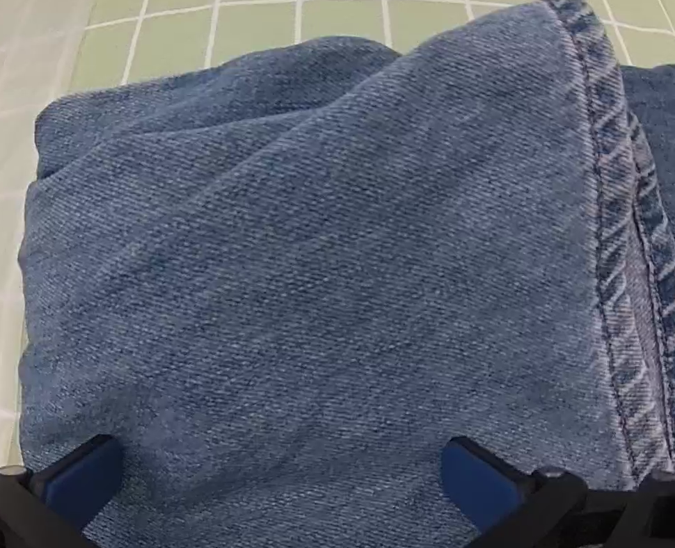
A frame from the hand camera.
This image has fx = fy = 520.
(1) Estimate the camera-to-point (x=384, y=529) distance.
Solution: Point (x=384, y=529) sits 13.3 cm from the camera.
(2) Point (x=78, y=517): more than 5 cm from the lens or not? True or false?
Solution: True.
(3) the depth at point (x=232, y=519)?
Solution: In this image, the depth of point (x=232, y=519) is roughly 13.5 cm.
